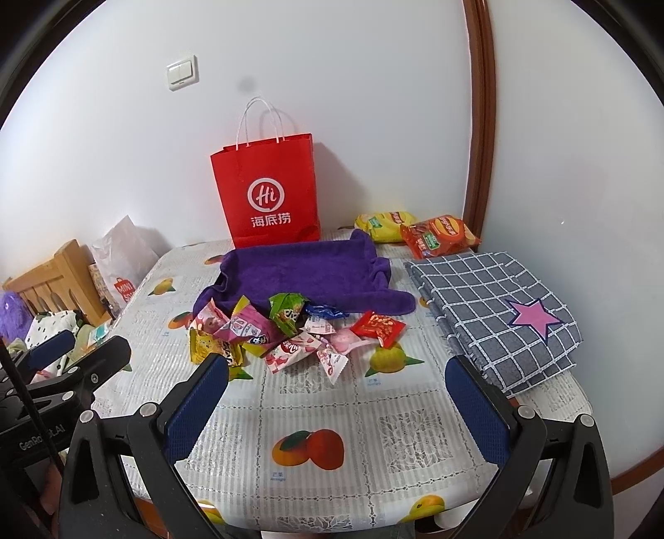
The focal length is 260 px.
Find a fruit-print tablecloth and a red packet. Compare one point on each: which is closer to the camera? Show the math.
Fruit-print tablecloth: pixel (316, 415), depth ≈ 28.5 cm
Red packet: pixel (379, 326), depth ≈ 37.6 cm
Compare the depths: 28.5 < 37.6
Closer: fruit-print tablecloth
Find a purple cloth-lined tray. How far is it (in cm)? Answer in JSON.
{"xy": [307, 274], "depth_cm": 53.5}
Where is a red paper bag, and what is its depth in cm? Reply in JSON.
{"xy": [270, 195], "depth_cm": 54.3}
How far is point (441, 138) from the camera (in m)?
0.593
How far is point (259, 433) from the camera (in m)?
0.263
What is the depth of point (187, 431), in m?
0.065
